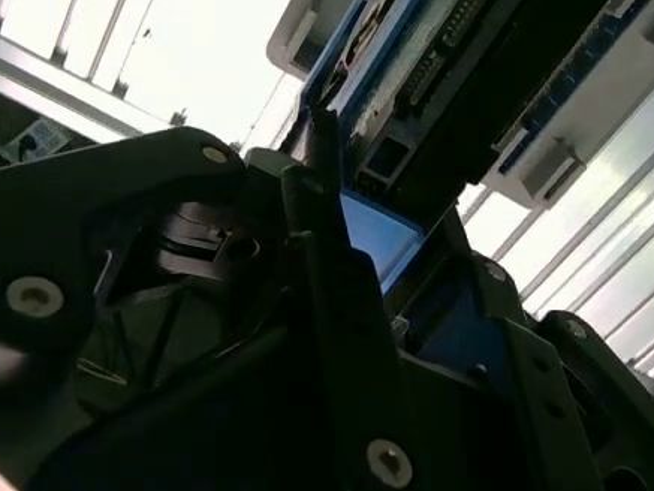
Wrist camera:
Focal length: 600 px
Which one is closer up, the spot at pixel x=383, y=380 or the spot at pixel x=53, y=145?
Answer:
The spot at pixel x=383, y=380.
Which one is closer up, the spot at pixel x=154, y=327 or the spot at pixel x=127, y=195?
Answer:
The spot at pixel x=127, y=195.
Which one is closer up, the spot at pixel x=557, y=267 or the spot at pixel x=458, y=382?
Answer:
The spot at pixel x=458, y=382.
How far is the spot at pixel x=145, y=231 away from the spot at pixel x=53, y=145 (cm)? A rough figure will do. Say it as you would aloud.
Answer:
One hundred thirty-one centimetres.
